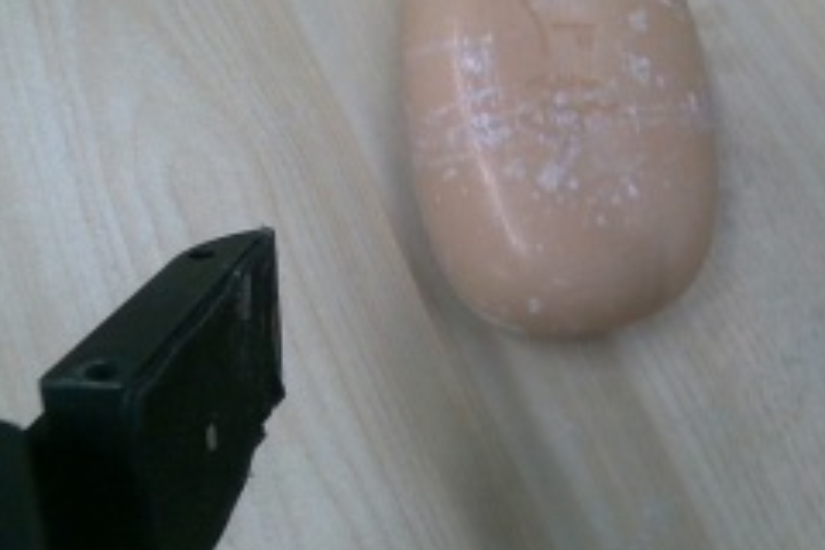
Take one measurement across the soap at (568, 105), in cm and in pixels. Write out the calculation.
Actual span ≈ 5.8 cm
Edges: (402, 121), (710, 93)
Apparent span = √((710 - 402)² + (121 - 93)²) = 309 px
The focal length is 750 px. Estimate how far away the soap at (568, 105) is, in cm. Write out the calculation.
Depth = focal length × actual span / apparent span = 750 × 5.8 / 309 = 14.1 cm
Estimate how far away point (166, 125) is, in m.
0.160
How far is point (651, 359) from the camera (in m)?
0.151
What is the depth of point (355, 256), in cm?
15.5
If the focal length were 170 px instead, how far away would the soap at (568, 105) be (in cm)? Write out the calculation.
Depth = focal length × actual span / apparent span = 170 × 5.8 / 309 = 3.2 cm
